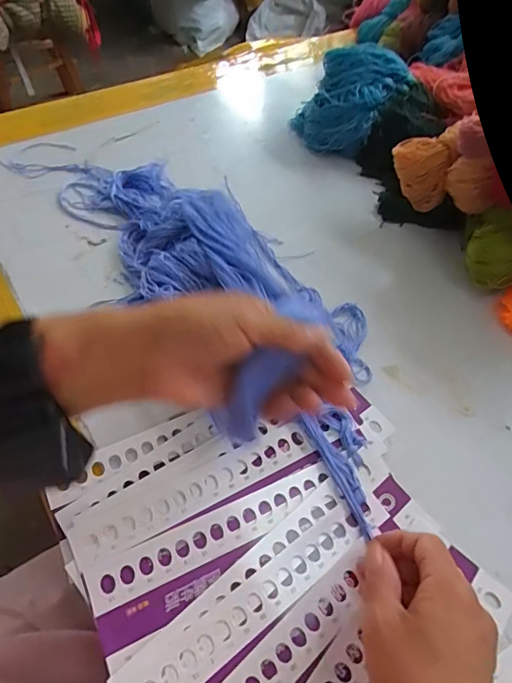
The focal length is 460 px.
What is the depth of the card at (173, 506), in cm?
35.4
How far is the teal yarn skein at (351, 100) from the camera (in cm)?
62.1
